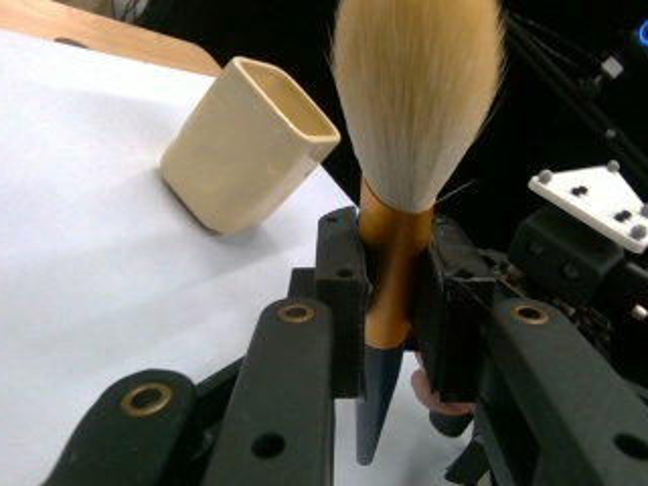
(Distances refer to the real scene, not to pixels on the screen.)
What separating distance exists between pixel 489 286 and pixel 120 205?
277 mm

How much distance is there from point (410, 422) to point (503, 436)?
1.032ft

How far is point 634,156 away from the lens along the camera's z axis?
0.947 meters

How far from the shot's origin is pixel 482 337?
0.263 ft

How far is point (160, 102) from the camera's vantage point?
41.8 centimetres

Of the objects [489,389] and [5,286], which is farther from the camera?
[5,286]

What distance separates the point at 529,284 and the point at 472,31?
18.0 centimetres

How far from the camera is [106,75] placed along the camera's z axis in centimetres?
38.7

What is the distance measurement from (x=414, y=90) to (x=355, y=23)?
0.016 meters

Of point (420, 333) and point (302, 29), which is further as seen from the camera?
point (302, 29)

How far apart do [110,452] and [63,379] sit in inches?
7.30

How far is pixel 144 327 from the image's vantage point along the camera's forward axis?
252mm

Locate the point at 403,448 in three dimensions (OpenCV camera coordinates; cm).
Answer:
(6.2, 15.8, 33.4)

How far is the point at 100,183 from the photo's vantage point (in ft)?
0.986

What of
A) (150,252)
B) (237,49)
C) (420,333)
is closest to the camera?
(420,333)

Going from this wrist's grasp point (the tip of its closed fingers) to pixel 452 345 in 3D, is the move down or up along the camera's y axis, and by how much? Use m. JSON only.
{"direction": "down", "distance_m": 0.018}

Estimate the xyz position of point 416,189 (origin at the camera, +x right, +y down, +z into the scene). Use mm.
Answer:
(18, -11, 86)

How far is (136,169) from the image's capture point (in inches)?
13.18

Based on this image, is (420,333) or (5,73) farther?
(5,73)

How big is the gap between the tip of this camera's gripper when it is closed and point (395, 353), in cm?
2.9

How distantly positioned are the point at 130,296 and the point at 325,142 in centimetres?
16.4

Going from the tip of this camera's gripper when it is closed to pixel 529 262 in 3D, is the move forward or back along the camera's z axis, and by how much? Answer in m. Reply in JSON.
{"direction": "forward", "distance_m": 0.109}

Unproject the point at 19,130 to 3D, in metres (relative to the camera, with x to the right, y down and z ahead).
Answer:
(-0.192, -0.071, 0.282)

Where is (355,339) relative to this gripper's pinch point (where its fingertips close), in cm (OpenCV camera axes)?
(-0.8, 1.6, -2.7)

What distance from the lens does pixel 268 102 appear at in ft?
0.955

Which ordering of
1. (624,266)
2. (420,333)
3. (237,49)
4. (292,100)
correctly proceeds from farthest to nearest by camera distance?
1. (237,49)
2. (292,100)
3. (624,266)
4. (420,333)

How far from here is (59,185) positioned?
0.276 m
